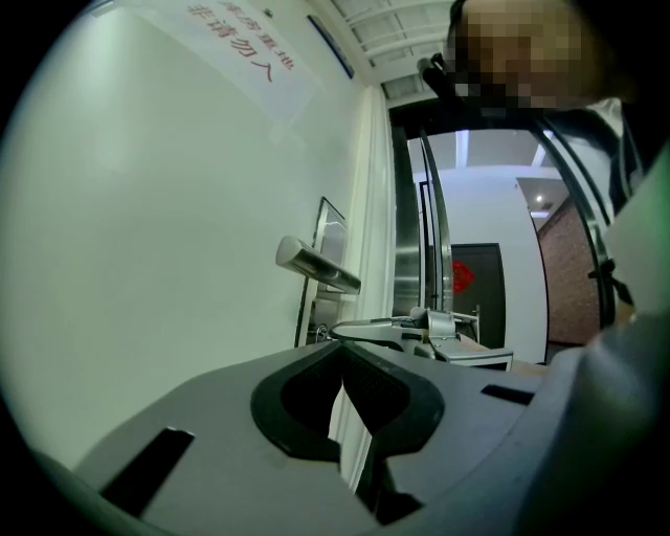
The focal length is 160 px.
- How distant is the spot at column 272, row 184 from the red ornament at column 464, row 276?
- 3.975 m
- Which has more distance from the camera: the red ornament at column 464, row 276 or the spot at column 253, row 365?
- the red ornament at column 464, row 276
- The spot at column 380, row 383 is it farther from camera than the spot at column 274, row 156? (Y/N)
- N
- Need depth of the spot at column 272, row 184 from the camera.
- 0.157 m
